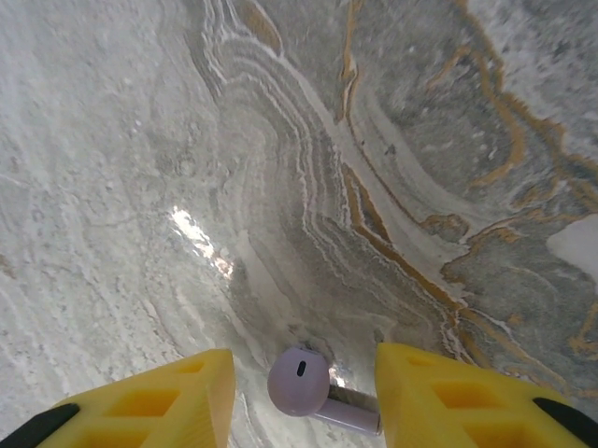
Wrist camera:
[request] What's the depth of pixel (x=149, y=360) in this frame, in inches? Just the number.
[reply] 4.3
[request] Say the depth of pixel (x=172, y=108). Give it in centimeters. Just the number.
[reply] 9.4
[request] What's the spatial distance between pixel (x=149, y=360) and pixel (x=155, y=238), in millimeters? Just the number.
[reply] 39
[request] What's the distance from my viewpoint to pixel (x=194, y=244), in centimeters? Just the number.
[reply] 10.0
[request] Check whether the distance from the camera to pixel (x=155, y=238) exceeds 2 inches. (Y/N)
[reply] Y
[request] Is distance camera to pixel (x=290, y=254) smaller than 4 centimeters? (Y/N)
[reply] N
